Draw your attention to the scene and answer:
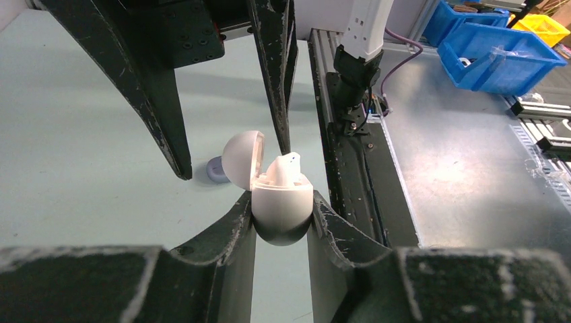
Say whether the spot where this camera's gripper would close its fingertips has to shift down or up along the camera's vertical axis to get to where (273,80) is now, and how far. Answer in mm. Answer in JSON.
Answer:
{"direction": "up", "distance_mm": 60}

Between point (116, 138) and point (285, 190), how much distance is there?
51.3cm

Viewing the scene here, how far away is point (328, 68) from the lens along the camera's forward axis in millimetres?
734

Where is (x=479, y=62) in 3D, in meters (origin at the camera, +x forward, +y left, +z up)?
(0.694, -0.463, 0.239)

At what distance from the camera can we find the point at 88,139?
502 mm

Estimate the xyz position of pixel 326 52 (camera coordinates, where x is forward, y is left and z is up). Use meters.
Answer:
(0.782, -0.104, 0.297)

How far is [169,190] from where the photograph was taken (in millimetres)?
467

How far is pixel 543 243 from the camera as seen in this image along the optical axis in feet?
1.681

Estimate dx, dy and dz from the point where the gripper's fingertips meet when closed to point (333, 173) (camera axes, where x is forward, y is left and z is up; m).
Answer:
(0.399, -0.088, -0.003)

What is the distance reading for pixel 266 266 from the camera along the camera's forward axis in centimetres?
5.9

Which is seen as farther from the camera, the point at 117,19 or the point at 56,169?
the point at 56,169

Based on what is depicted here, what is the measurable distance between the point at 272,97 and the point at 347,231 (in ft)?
0.282

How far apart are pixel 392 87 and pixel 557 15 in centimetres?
296.9

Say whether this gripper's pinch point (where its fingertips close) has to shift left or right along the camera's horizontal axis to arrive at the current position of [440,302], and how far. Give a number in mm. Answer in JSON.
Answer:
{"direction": "right", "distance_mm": 18}

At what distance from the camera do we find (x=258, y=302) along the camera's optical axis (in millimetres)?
54

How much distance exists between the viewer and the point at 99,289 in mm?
31

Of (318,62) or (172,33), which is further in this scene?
(318,62)

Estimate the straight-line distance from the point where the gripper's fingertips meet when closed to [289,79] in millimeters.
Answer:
80

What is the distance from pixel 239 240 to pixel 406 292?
0.201ft

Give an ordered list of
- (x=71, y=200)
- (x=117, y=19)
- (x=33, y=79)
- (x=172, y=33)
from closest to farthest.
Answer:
(x=117, y=19), (x=172, y=33), (x=71, y=200), (x=33, y=79)

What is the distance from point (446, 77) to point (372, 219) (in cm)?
53.7

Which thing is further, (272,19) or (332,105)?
(332,105)

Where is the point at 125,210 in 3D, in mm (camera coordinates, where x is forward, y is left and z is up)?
(436, 246, -73)

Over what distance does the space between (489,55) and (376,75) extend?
33.0 cm

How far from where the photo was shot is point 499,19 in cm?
84.5

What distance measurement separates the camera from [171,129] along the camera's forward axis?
0.161 metres

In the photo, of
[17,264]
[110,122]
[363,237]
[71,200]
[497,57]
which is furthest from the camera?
[497,57]
